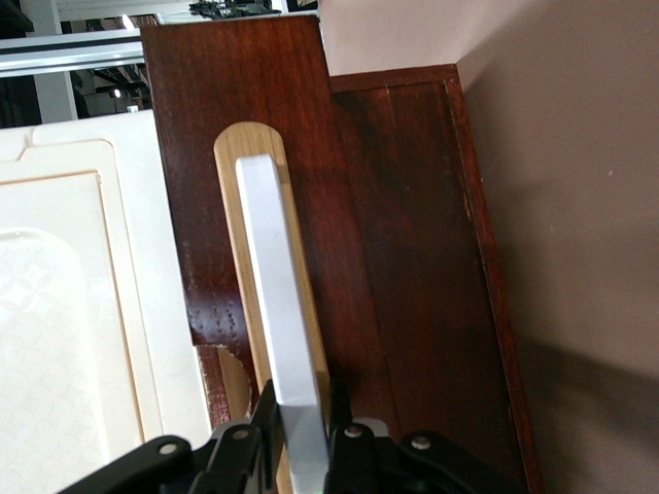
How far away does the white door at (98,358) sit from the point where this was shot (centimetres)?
Approximately 24.5cm.

